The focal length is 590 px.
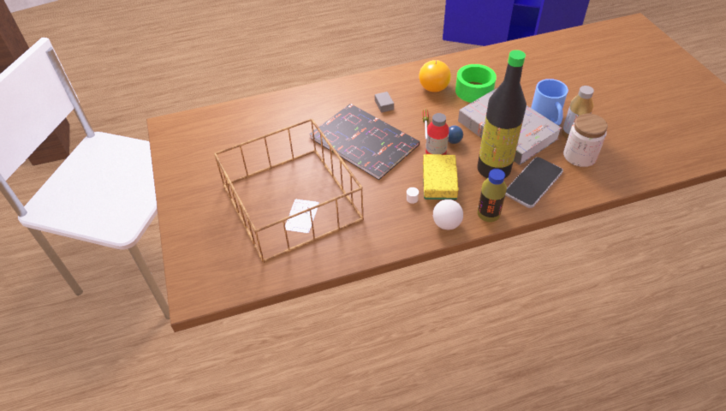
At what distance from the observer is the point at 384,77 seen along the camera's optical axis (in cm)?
155.1

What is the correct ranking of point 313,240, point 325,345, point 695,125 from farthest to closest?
point 325,345 → point 695,125 → point 313,240

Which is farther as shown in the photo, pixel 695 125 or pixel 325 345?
pixel 325 345

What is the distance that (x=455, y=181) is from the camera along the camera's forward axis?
125.6 cm

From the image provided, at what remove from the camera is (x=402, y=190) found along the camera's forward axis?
128.4cm

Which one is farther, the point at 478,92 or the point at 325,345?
the point at 325,345

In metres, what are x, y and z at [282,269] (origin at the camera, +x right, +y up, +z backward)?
(-0.159, -0.126, -1.153)

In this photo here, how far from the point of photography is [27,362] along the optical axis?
6.633 feet

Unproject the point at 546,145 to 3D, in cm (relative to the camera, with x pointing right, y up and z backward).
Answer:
(42.8, 13.9, -136.3)

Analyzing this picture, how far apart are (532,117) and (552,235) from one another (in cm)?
106.6

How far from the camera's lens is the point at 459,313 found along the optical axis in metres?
2.107

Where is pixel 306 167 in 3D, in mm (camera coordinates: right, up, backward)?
(-128, 87, -1338)

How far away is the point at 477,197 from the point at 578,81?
0.504m

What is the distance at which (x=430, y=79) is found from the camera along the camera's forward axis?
57.30 inches

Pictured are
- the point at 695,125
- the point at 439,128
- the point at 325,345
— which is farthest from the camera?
the point at 325,345

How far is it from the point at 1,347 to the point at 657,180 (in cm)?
214.5

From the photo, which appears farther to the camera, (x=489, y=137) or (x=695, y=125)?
(x=695, y=125)

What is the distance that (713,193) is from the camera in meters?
2.453

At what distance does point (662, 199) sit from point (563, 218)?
4.771 ft

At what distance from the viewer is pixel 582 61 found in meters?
1.577

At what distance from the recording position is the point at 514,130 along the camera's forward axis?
1192mm

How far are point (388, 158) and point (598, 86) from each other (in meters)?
0.608

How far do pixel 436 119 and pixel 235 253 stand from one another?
0.514 meters
